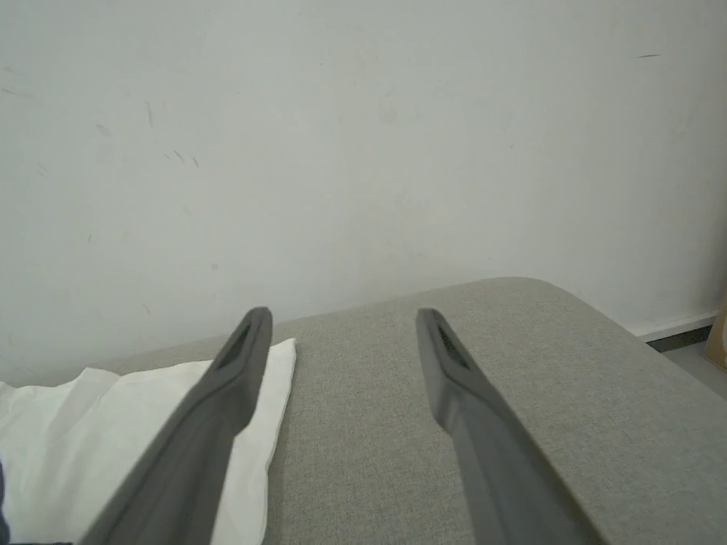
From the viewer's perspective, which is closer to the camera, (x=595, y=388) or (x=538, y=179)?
(x=595, y=388)

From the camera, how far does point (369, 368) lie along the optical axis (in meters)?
0.343

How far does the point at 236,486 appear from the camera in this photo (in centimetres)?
23.4

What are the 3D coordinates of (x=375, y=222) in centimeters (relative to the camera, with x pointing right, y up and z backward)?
(1.9, 7.6, -57.5)

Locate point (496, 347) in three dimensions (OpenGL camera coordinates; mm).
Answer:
(126, -71, -353)

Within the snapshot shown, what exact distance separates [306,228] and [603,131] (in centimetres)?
46.5

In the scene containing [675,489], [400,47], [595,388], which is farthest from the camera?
[400,47]

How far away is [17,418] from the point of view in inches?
13.38

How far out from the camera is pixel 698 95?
1.885ft

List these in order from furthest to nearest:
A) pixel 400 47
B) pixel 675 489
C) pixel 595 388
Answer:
pixel 400 47, pixel 595 388, pixel 675 489

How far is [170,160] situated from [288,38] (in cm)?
21.6

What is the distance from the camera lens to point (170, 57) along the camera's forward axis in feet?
1.480

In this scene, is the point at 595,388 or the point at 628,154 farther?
the point at 628,154

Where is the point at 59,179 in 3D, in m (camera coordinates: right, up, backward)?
(-0.406, 0.125, -0.482)

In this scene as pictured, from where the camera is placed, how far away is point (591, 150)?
58.3 centimetres

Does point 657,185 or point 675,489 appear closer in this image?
point 675,489

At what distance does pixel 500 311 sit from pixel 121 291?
1.788 feet

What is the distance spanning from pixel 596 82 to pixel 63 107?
706 millimetres

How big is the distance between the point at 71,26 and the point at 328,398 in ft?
1.672

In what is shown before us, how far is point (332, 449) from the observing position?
0.852 ft

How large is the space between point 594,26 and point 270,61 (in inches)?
16.81

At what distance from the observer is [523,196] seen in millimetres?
595

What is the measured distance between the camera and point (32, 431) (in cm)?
31.7
